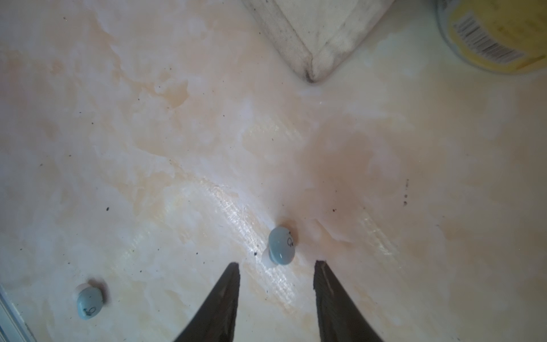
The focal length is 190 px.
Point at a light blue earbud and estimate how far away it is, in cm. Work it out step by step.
Position in the image: (280, 240)
Edge pixels: (269, 247), (294, 244)
Size in pixels = sqrt((294 - 269)^2 + (247 - 244)^2) = 25 px
Real size ≈ 1.5 cm
Depth = focal length * real size / size in pixels = 190 * 1.5 / 25 = 11.4 cm
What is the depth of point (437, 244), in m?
0.111
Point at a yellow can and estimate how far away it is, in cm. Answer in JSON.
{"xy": [494, 32], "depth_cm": 8.0}
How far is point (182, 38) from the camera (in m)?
0.131
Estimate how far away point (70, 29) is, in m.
0.149
